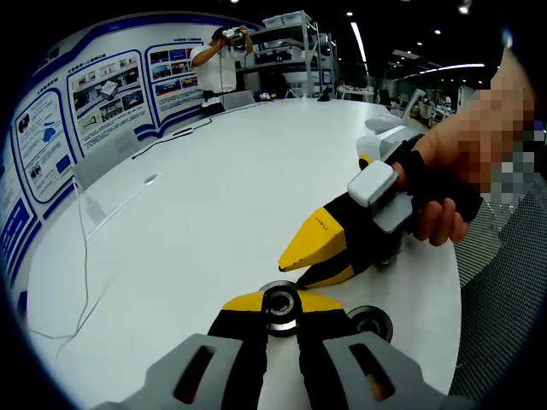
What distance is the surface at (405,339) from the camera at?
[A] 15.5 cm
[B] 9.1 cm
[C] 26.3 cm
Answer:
B
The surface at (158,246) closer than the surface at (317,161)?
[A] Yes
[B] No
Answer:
A
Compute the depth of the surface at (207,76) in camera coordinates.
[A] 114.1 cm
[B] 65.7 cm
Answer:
A
